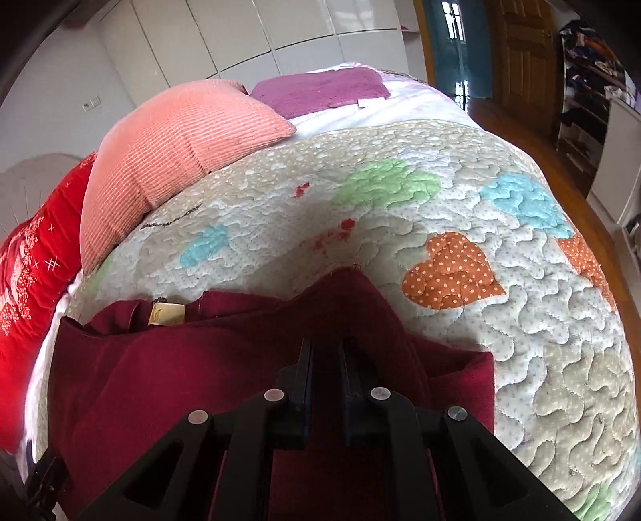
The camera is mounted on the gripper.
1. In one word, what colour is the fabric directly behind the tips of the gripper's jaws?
Maroon
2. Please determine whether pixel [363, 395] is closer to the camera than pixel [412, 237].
Yes.
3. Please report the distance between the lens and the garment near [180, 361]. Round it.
0.12 m or so.
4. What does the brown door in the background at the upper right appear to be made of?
Brown wood
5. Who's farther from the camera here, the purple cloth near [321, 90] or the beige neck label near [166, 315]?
The purple cloth is deeper.
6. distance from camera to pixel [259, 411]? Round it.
It's roughly 0.07 m from the lens.
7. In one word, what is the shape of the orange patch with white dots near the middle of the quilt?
Heart
